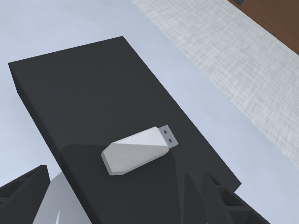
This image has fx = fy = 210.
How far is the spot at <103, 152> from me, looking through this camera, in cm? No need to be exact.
11 centimetres from the camera.
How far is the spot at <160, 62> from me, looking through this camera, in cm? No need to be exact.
22 centimetres from the camera.
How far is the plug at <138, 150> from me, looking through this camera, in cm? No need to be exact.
11 centimetres from the camera.
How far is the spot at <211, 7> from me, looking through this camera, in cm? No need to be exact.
32 centimetres from the camera.
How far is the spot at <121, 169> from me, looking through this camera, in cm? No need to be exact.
11 centimetres from the camera.
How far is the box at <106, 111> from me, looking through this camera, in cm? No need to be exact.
13 centimetres from the camera.
